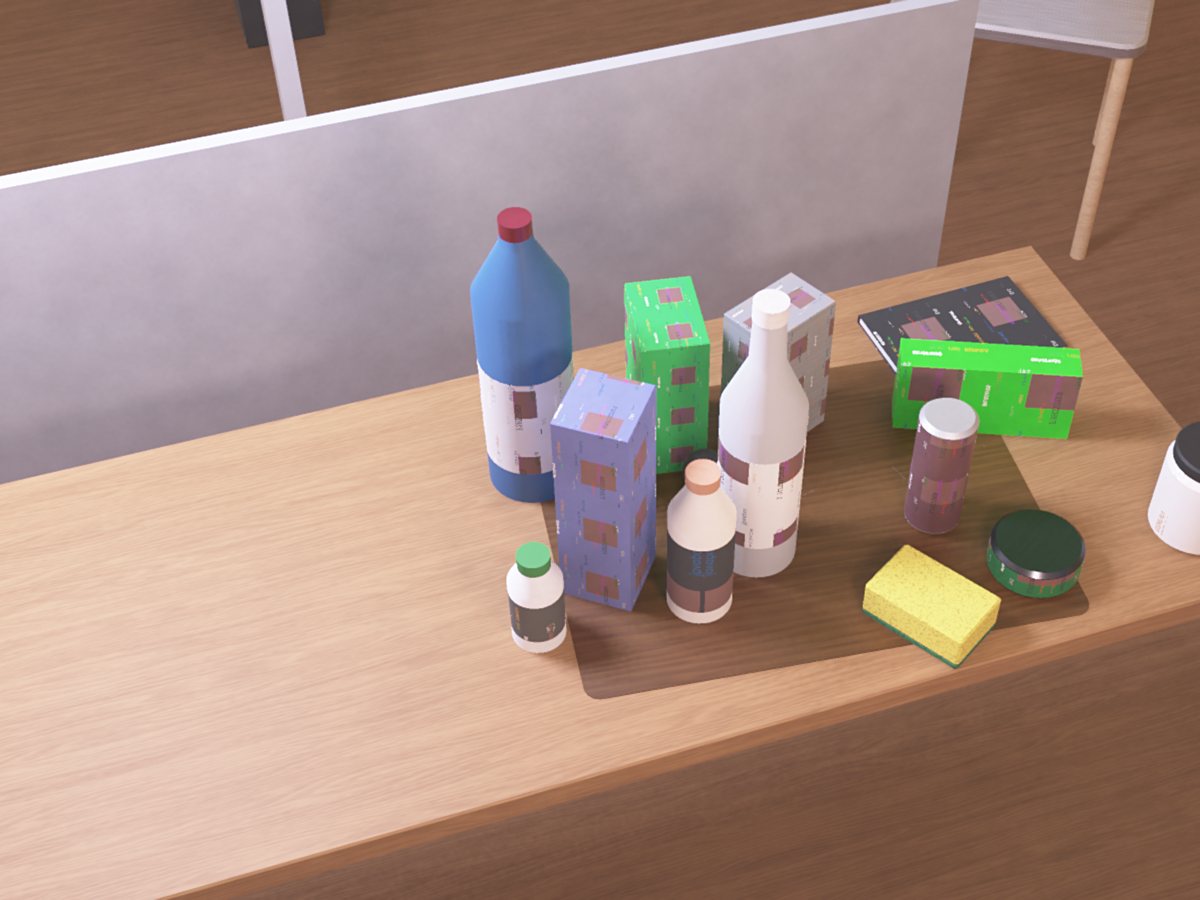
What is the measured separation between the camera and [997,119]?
334.8 centimetres

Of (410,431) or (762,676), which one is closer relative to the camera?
(762,676)

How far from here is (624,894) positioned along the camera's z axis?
2118mm

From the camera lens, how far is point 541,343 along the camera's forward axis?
1.410 m

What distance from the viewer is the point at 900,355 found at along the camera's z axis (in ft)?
5.160

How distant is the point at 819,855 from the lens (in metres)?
2.151

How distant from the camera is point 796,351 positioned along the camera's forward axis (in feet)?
4.950

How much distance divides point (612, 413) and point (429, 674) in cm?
29.4

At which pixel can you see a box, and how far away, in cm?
[670, 363], 147.2 cm

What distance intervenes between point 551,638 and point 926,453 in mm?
376

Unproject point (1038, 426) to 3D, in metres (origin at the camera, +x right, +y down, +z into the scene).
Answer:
(0.435, -0.023, 1.587)

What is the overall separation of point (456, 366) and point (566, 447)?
0.648 m

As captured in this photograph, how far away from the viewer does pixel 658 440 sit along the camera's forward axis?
5.058ft

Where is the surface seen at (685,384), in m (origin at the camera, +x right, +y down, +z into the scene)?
(0.080, -0.061, 1.494)

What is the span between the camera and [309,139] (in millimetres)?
1671

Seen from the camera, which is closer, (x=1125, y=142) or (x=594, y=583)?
(x=594, y=583)

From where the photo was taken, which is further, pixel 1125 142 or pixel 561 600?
pixel 1125 142

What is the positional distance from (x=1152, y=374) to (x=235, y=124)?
192.7 cm
